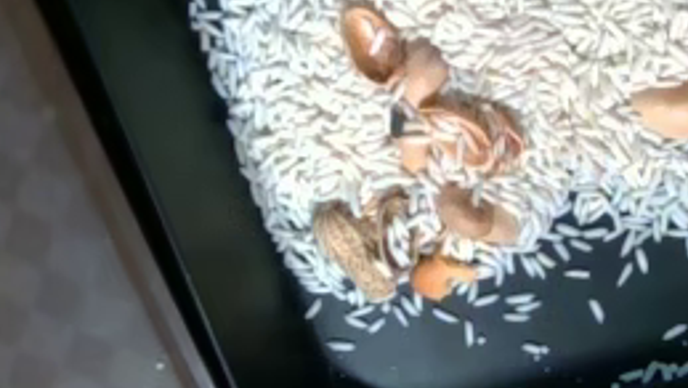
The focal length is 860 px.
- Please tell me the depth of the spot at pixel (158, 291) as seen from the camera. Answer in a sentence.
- The distance between the lens and the spot at pixel (158, 291) is 22.6cm.
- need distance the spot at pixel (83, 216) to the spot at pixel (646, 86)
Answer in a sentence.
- The spot at pixel (646, 86) lies at a distance from the spot at pixel (83, 216) of about 14.3cm.
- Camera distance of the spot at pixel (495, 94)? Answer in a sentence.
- The range from the camera to the spot at pixel (495, 94) is 20.1cm.
